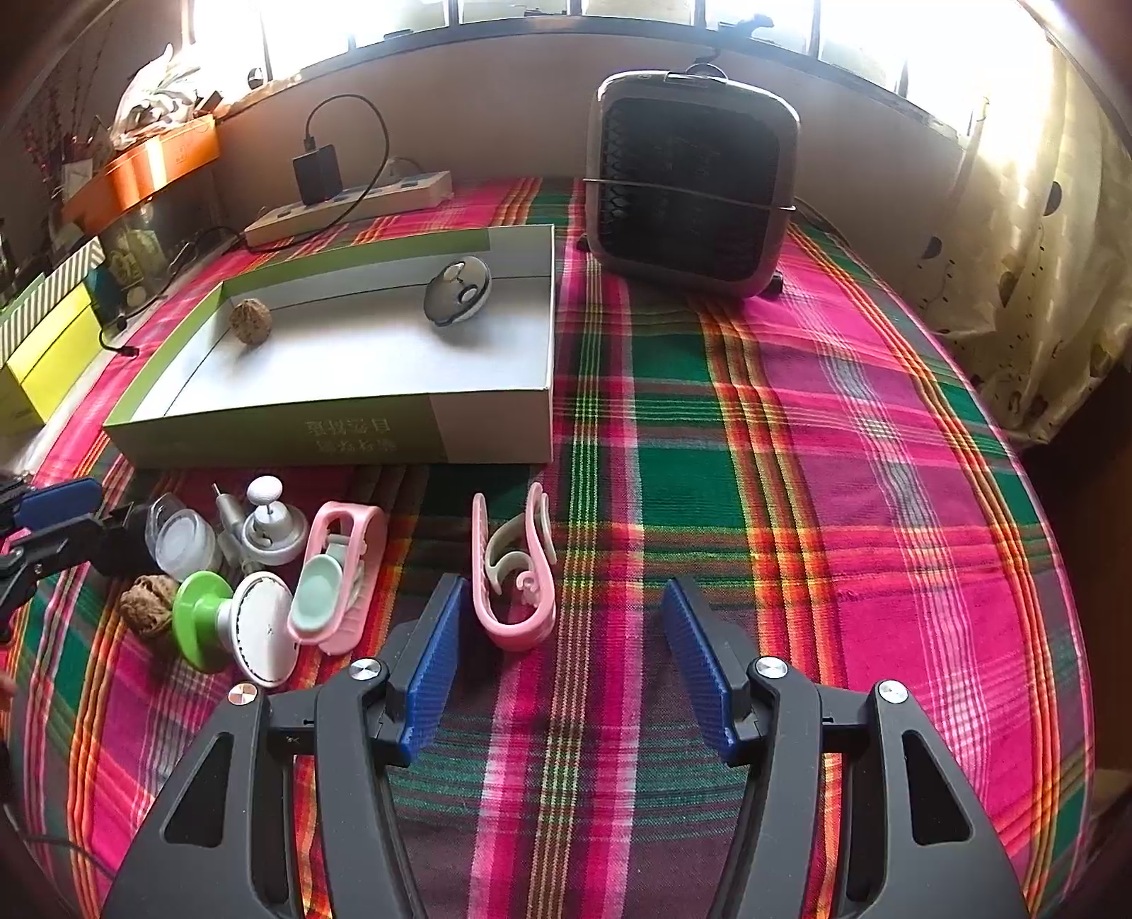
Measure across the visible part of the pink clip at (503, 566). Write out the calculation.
Actual size ≈ 2.2 cm
Edges: (472, 566), (550, 566)
Size in the image = 550 - 472 = 78 px
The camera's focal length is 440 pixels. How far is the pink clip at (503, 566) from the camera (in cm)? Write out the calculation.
Depth = focal length × actual size / size in the image = 440 × 2.2 / 78 = 12.4 cm
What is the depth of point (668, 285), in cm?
23.5
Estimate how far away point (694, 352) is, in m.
0.200
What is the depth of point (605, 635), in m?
0.119
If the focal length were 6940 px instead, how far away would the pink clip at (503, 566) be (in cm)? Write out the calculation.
Depth = focal length × actual size / size in the image = 6940 × 2.2 / 78 = 195.7 cm
